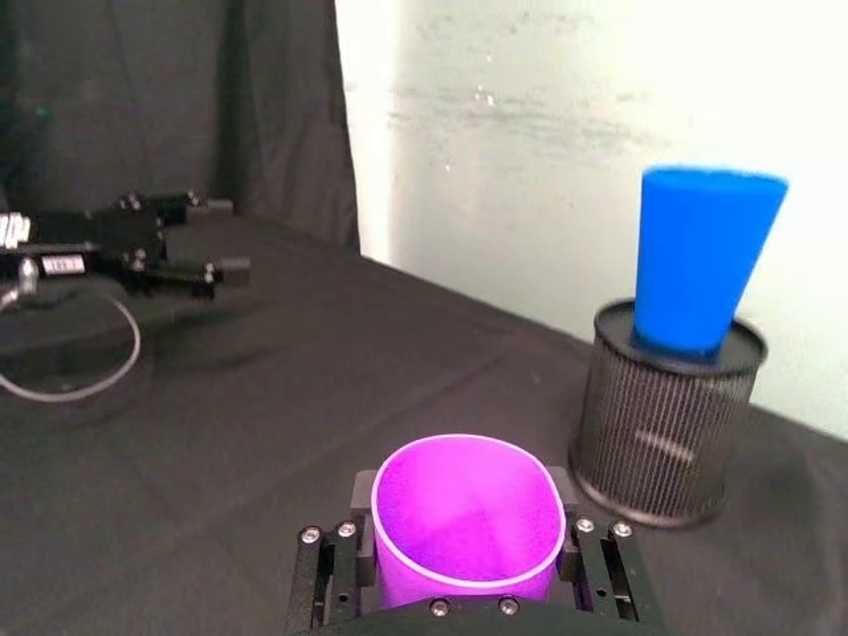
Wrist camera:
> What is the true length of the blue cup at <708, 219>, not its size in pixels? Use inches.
3.6 in.
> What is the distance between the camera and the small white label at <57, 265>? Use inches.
12.8 in.
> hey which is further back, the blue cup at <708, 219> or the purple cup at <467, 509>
The blue cup.
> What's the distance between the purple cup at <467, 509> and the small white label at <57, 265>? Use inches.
12.1 in.
